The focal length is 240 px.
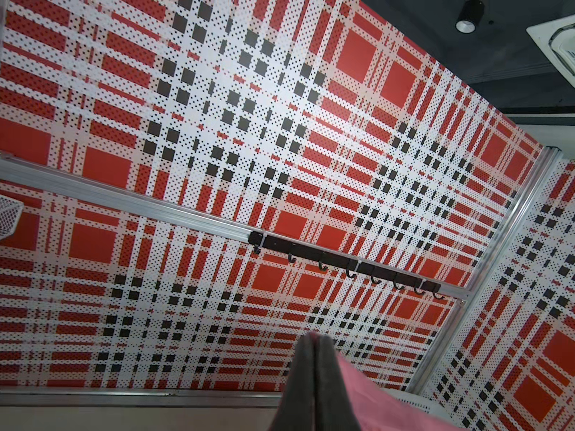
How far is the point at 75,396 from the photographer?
60.1cm

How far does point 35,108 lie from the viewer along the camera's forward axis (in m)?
0.429

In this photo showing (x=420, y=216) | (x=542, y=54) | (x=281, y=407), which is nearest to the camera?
(x=281, y=407)

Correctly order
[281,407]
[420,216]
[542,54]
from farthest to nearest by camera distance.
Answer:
[420,216], [542,54], [281,407]

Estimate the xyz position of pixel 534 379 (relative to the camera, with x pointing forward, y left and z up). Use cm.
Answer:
(57.2, -65.3, -40.7)

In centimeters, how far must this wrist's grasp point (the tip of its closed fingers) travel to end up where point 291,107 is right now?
47.0

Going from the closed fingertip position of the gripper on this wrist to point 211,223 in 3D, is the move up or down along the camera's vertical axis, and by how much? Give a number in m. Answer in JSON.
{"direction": "up", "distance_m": 0.035}

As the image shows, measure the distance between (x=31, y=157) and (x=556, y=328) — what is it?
1182mm

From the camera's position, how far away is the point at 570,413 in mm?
498

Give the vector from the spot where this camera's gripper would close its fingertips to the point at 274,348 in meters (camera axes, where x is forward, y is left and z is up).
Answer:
(0.630, 0.044, -0.317)

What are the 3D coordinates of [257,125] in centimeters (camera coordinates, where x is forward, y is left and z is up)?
(49.0, 5.7, 16.7)

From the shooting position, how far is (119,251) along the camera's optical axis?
0.536 metres

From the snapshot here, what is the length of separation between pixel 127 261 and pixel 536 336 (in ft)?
3.383

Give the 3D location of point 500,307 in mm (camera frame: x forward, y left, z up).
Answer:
(683, -663, -268)

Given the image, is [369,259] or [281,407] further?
[369,259]

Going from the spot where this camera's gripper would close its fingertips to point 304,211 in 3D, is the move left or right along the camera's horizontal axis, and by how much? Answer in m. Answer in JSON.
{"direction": "right", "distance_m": 0.035}

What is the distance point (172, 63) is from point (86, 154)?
0.212 metres

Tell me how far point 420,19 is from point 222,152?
46.8 centimetres

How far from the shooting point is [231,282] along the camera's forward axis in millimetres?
614

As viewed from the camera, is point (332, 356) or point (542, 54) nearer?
point (332, 356)

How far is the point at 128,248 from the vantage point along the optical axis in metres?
0.538

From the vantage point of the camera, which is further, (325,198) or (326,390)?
(325,198)

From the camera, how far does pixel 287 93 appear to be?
47.9 centimetres

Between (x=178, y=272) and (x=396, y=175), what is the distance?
22.07 inches

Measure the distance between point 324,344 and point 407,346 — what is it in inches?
36.54

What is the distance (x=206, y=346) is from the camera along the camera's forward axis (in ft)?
2.203

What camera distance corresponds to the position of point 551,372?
0.544 m
